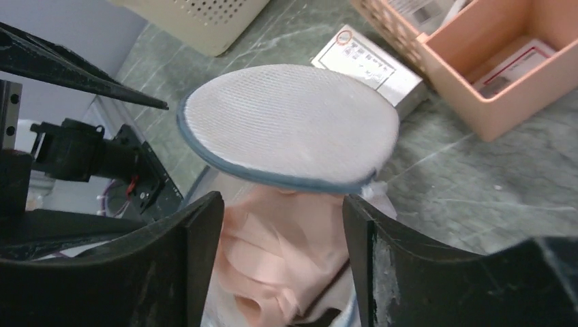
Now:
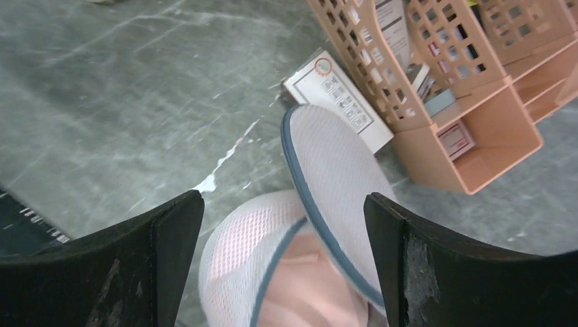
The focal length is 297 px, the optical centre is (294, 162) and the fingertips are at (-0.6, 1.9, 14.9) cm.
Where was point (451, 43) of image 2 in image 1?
out of view
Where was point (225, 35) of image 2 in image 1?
[286, 47]
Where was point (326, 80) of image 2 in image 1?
[346, 47]
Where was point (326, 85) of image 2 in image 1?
[346, 52]
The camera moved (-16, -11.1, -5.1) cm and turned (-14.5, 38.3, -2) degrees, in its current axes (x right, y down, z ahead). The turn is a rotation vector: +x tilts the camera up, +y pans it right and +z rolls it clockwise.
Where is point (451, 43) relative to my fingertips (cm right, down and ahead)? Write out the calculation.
Match in image 1: out of view, so can't triangulate
Estimated depth ≈ 28.3 cm
Right of the camera ≈ 15.2 cm
Down from the camera ≈ -11.4 cm
From the fingertips = (right, down, depth) - fingertips = (15.2, -11.4, 28.3) - (-0.6, 1.9, 14.9) = (15.8, -13.3, 13.4) cm
Would the fingertips close on that exact spot? no
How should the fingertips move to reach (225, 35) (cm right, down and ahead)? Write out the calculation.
Match in image 1: (286, 47)
Lens distortion: small
With the camera's turn undone = (286, 47) rotated by (14.5, -38.3, 2) degrees = (28, -119)
Parallax in x = 28 - 225 = -197 px
Pixels from centre = 28 - 294 = -266 px
Depth = (focal length × move right - pixels from centre × move ahead) / parallax = (297 × (-16) - (-266) × (-5.1)) / (-197) = (-4752 - 1356.6) / (-197) = -6108.6 / (-197) = 31.0 cm
Right of the camera = (x - centre x) × depth / focal length = (225 - 294) × 31.0 / 297 = -7.2 cm
Down from the camera = (y - centre y) × depth / focal length = (35 - 162) × 31.0 / 297 = -13.3 cm
From the fingertips = (right, down, depth) - fingertips = (-7.2, -13.3, 31.0) - (-0.6, 1.9, 14.9) = (-6.6, -15.2, 16.1) cm
Would the fingertips close on that exact spot? no
